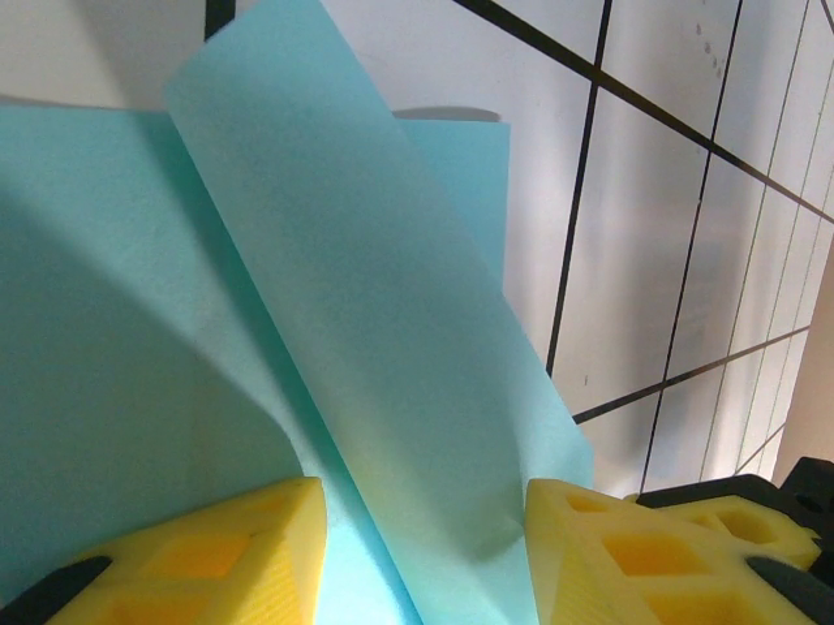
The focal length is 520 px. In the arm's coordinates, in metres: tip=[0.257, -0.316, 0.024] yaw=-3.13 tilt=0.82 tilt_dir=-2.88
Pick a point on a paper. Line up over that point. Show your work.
Paper: pixel (445, 413)
Where the gripper would land: (422, 503)
Error right in the picture: about -0.002 m
Error up in the picture: about 0.021 m
Picture right, in the arm's axes = (cos(yaw), sin(yaw)) = (cos(-3.13), sin(-3.13)) = (-1.000, -0.012)
Picture up, in the arm's axes = (-sin(yaw), cos(yaw)) = (0.012, -1.000)
Move = error right * picture right + error up * picture up = -0.002 * (-1.000, -0.012) + 0.021 * (0.012, -1.000) = (0.002, -0.021) m
New position = tip + move = (0.257, -0.316) + (0.002, -0.021) = (0.259, -0.337) m
Length of the move = sqrt(0.002^2 + (-0.021)^2) = 0.021 m
Lined up before moving (within 0.02 m)? 0.021 >= 0.02, so no
